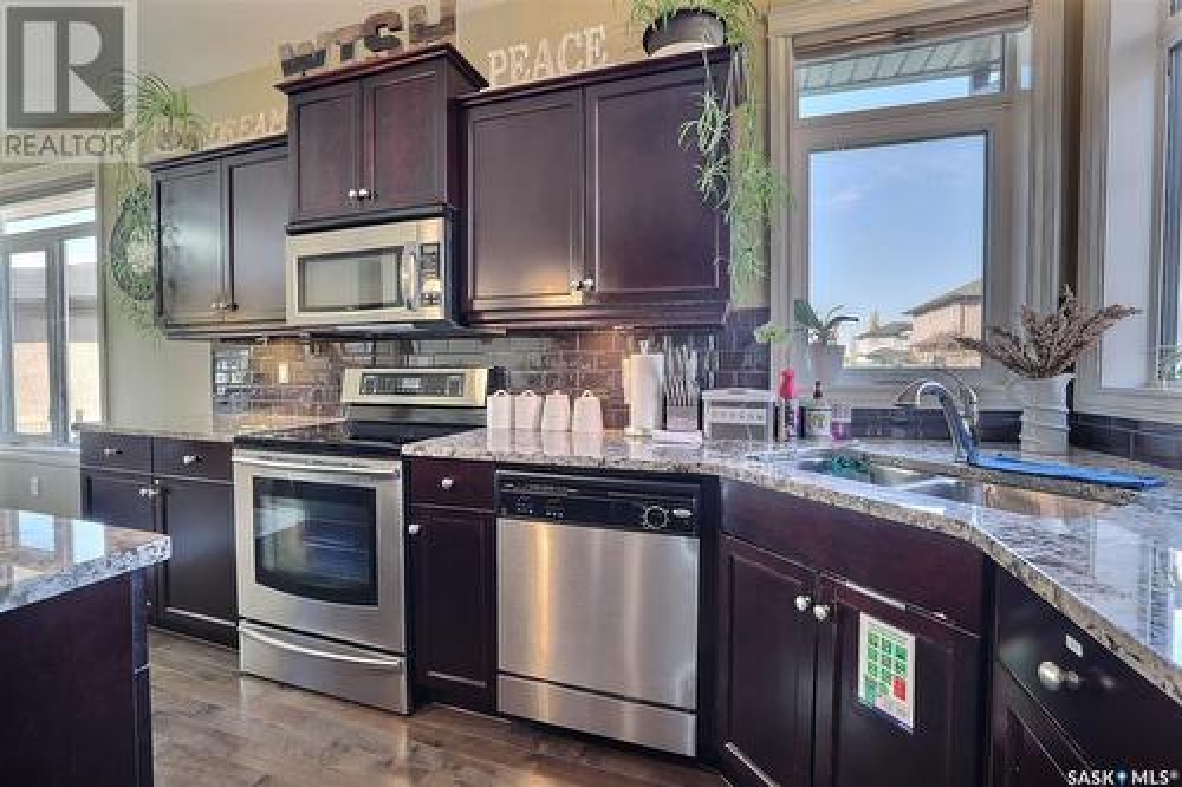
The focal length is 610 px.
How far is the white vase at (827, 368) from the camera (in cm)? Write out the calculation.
Opposite edges: (827, 343), (827, 387)
Real size ≈ 16.3 cm
Size in the image = 387 − 343 = 44 px
Depth = focal length × real size / size in the image = 610 × 16.3 / 44 = 226.0 cm
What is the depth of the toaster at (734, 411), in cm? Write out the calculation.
Opposite edges: (702, 414), (776, 414)
Real size ≈ 25.7 cm
Size in the image = 776 − 702 = 74 px
Depth = focal length × real size / size in the image = 610 × 25.7 / 74 = 211.9 cm
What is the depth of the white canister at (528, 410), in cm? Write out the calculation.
Opposite edges: (528, 389), (528, 431)
Real size ≈ 16.9 cm
Size in the image = 431 − 389 = 42 px
Depth = focal length × real size / size in the image = 610 × 16.9 / 42 = 245.5 cm
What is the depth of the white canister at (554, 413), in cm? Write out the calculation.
Opposite edges: (556, 389), (555, 432)
Real size ≈ 16.9 cm
Size in the image = √((556 − 555)² + (432 − 389)²) = 43 px
Depth = focal length × real size / size in the image = 610 × 16.9 / 43 = 239.7 cm
